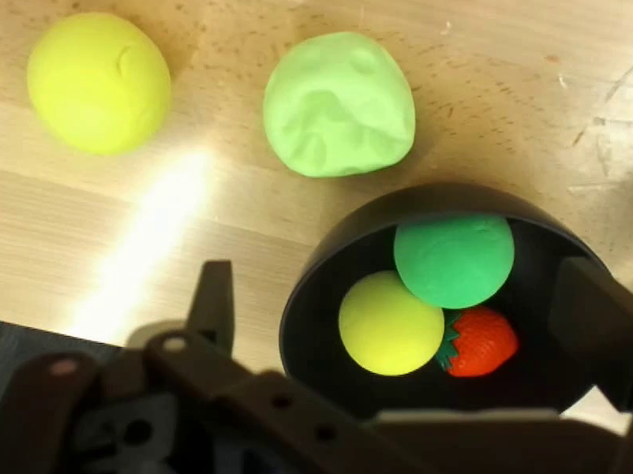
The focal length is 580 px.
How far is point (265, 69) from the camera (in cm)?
27.7
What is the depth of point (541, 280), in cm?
31.8
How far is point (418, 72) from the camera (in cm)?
27.2
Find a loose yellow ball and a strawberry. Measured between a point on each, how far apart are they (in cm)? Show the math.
Loose yellow ball: at (99, 83), depth ≈ 23.4 cm
Strawberry: at (482, 342), depth ≈ 32.2 cm
Offset across the image ≈ 21.7 cm
Depth offset = 32.2 - 23.4 = 8.8 cm
Total distance = √(offset across the image² + depth offset²) = √(21.7² + 8.8²) = 23.4 cm
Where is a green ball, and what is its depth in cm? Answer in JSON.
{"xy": [455, 261], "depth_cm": 26.4}
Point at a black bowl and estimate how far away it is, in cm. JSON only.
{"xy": [312, 332], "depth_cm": 32.4}
